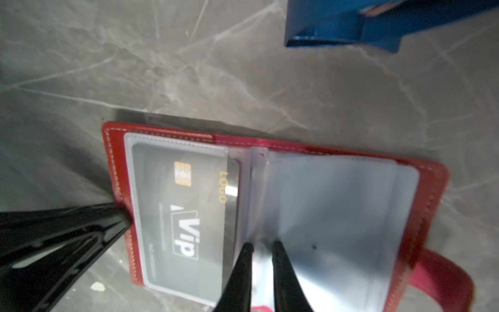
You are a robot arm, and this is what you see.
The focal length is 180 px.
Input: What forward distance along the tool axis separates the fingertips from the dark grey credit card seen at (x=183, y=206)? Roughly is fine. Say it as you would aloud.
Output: One centimetre
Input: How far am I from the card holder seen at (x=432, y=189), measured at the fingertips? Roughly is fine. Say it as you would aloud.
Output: Nine centimetres
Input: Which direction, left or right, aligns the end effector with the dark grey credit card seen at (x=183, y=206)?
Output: Left
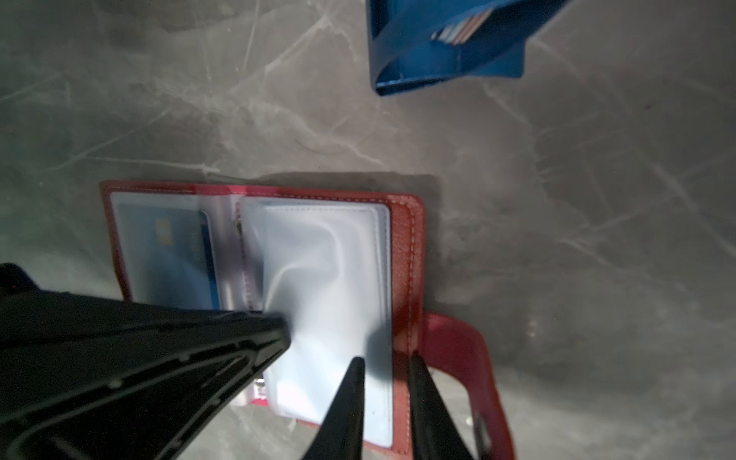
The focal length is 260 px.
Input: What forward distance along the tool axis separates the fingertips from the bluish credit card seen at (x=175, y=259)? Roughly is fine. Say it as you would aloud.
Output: Four centimetres
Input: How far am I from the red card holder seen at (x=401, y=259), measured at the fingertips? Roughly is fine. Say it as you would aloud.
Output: Four centimetres
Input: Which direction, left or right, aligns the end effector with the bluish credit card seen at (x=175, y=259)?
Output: Left
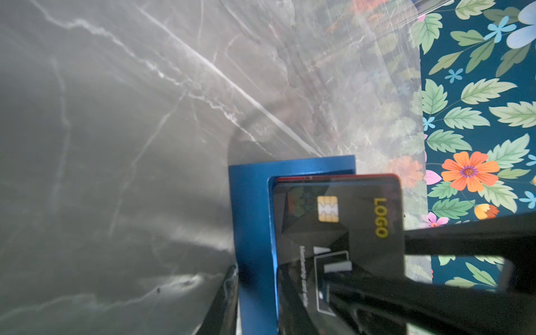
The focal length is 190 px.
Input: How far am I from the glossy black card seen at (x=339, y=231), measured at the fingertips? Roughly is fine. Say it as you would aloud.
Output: Four centimetres
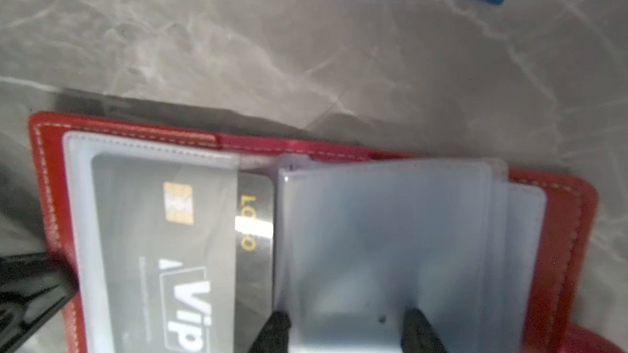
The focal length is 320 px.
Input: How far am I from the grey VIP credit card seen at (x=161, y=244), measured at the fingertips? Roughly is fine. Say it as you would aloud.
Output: Six centimetres
